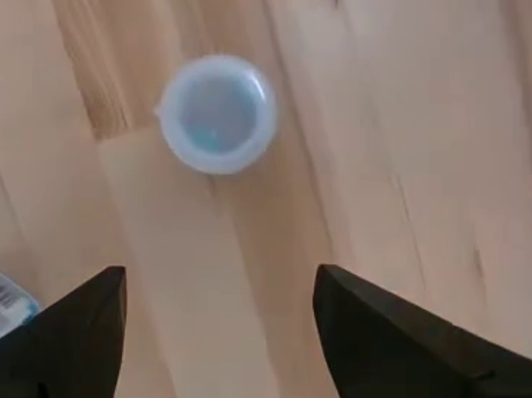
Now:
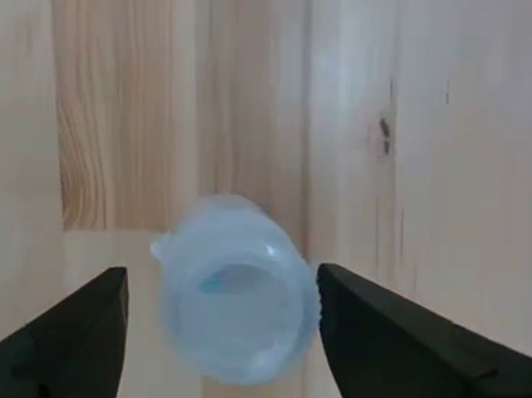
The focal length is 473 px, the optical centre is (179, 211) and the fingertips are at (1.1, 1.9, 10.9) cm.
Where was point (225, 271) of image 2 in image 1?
[214, 105]
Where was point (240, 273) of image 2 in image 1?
[226, 99]
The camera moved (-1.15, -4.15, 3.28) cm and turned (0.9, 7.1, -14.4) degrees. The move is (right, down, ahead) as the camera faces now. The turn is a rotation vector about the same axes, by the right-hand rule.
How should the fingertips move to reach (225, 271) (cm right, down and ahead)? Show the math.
In image 1: (214, 105)
Lens distortion: small
Without the rotation = (214, 105) rotated by (-0.9, -7.1, 14.4) degrees = (180, 118)
Disparity in y = 118 - 271 = -153 px
Pixels from centre = 118 - 211 = -93 px
Depth = (focal length * move down - pixels from centre * move ahead) / disparity = (473 * (-4.15) - (-93) * 3.28) / (-153) = (-1962.95 - (-305.04)) / (-153) = -1657.91 / (-153) = 10.8 cm
Right of the camera = (x - centre x) * depth / focal length = (225 - 179) * 10.8 / 473 = 1.1 cm
Down from the camera = (y - centre y) * depth / focal length = (271 - 211) * 10.8 / 473 = 1.4 cm
Offset = (right, down, depth) - fingertips = (1.1, 1.4, 10.8) - (1.1, 1.9, 10.9) = (0.0, -0.5, -0.1) cm
Between the fingers? yes
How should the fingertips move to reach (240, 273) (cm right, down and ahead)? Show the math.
In image 1: (226, 99)
Lens distortion: small
Without the rotation = (226, 99) rotated by (-0.9, -7.1, 14.4) degrees = (193, 115)
Disparity in y = 115 - 273 = -158 px
Pixels from centre = 115 - 211 = -96 px
Depth = (focal length * move down - pixels from centre * move ahead) / disparity = (473 * (-4.15) - (-96) * 3.28) / (-158) = (-1962.95 - (-314.88)) / (-158) = -1648.07 / (-158) = 10.4 cm
Right of the camera = (x - centre x) * depth / focal length = (240 - 179) * 10.4 / 473 = 1.3 cm
Down from the camera = (y - centre y) * depth / focal length = (273 - 211) * 10.4 / 473 = 1.4 cm
Offset = (right, down, depth) - fingertips = (1.3, 1.4, 10.4) - (1.1, 1.9, 10.9) = (0.2, -0.5, -0.5) cm
Between the fingers? yes
